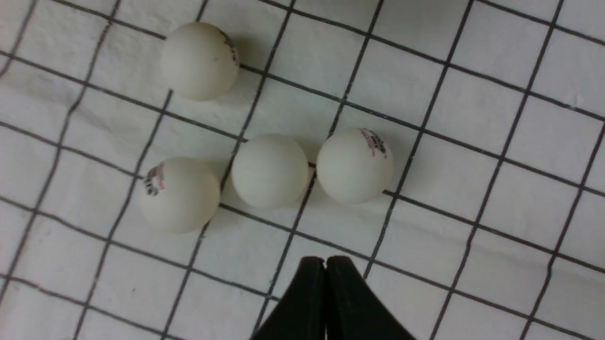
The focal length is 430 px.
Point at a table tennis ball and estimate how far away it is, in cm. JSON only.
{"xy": [198, 60], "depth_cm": 21.3}
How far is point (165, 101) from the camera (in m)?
0.25
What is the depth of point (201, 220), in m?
0.22
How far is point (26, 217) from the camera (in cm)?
24.8
